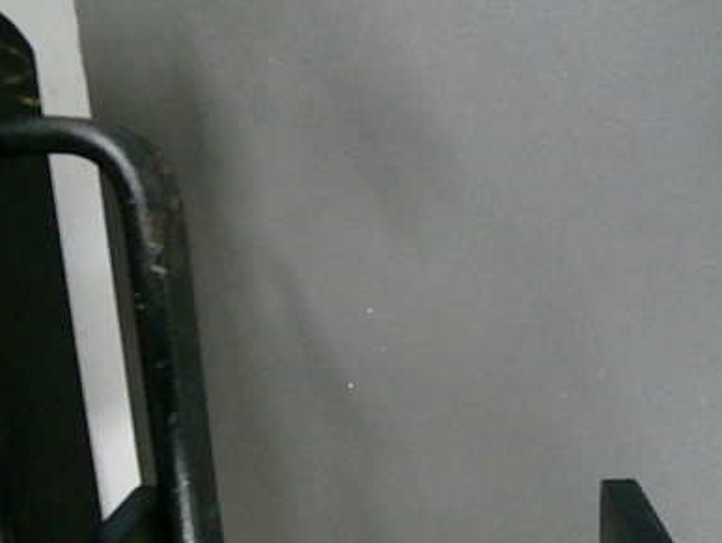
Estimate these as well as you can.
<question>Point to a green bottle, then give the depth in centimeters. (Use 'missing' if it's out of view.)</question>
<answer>missing</answer>
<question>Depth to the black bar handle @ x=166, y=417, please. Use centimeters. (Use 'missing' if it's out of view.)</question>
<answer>13.7 cm</answer>
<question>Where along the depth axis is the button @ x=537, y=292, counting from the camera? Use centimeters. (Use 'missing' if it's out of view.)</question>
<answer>missing</answer>
